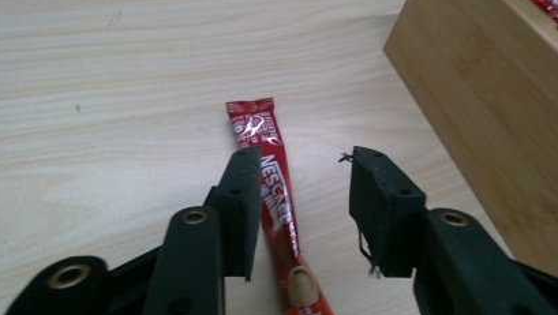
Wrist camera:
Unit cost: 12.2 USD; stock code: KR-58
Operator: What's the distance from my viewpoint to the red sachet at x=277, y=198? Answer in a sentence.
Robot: As far as I can tell, the red sachet at x=277, y=198 is 4.9in from the camera.
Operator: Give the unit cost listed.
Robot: 12.2 USD
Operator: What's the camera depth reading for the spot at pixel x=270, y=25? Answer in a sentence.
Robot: Looking through the camera, the spot at pixel x=270, y=25 is about 8.7in away.
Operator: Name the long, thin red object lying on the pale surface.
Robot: A Nescafé stick packet
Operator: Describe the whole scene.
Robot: A black two-fingered gripper reaches over a light wood-grain surface where a red Nescafé stick packet lies. To the right is the side of a wooden box, with a bit of something red showing in the top corner.
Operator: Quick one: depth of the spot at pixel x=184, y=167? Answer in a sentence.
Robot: The spot at pixel x=184, y=167 lies at roughly 6.1in from the camera.
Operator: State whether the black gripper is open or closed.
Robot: Open
